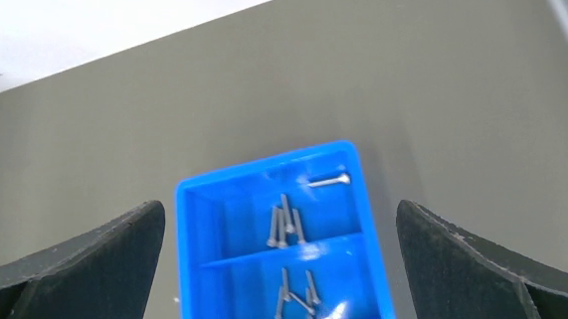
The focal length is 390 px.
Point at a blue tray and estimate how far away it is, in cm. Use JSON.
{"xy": [220, 286], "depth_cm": 44.8}
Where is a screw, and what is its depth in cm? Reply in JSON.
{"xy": [341, 177], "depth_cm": 45.5}
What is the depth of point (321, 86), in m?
0.52
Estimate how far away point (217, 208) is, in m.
0.49
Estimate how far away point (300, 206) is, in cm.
46.7
